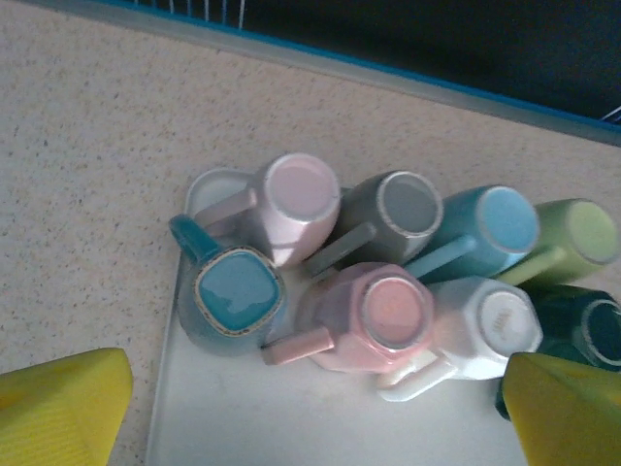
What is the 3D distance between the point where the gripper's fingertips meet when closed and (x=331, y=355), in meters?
0.183

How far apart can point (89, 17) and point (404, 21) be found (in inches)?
12.66

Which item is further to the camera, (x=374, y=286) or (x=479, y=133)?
(x=479, y=133)

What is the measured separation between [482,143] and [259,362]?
0.353m

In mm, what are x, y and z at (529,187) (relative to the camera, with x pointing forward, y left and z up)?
(444, -259, 53)

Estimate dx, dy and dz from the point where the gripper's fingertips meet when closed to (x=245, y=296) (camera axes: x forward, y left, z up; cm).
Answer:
(13.3, 4.0, -0.4)

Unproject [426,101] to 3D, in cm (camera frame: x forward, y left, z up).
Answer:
(44.3, -13.6, 15.4)

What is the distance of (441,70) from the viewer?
463 millimetres

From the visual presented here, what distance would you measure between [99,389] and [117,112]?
0.333 m

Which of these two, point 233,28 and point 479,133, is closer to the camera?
point 233,28

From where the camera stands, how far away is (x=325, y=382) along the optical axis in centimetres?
32.4

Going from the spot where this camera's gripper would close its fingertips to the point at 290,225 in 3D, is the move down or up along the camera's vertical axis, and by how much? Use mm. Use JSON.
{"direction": "up", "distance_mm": 39}

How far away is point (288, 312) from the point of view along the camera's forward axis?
333mm

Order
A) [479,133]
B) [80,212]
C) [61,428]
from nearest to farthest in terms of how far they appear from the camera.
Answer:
[61,428]
[80,212]
[479,133]

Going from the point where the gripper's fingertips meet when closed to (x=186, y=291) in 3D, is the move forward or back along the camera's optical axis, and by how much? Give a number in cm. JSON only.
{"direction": "forward", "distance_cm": 13.8}

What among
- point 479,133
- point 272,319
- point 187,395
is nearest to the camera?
point 272,319

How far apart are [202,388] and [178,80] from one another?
28.9cm

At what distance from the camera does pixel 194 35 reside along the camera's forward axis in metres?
0.402

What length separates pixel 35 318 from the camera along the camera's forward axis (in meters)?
0.287

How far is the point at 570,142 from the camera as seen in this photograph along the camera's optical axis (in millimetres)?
483

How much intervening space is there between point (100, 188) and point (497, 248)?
329mm

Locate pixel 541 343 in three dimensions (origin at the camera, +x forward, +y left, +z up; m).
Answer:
(0.290, -0.180, -0.086)

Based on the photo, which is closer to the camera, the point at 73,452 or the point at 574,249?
the point at 73,452

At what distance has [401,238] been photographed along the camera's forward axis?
0.883 feet

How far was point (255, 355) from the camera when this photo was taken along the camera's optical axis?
31.6 centimetres

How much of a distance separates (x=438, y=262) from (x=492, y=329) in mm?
67

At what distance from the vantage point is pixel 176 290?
12.19 inches
